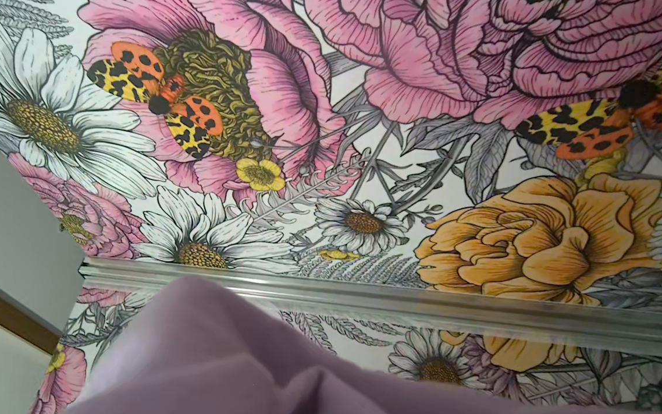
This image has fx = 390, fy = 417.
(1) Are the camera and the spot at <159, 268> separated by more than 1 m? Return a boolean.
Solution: false
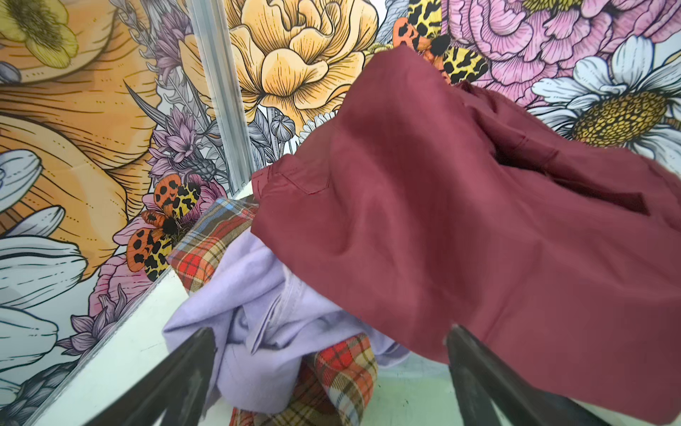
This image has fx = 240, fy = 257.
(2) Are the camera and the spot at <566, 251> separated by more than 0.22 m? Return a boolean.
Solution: false
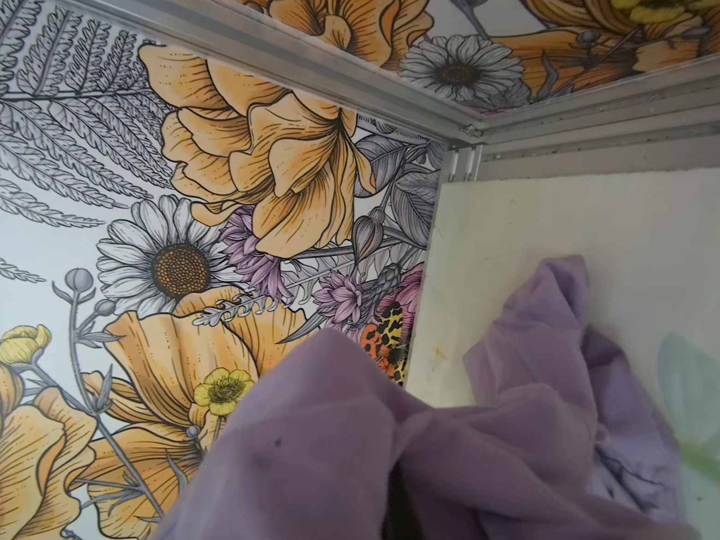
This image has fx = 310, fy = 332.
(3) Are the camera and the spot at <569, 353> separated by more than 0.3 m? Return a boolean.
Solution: false
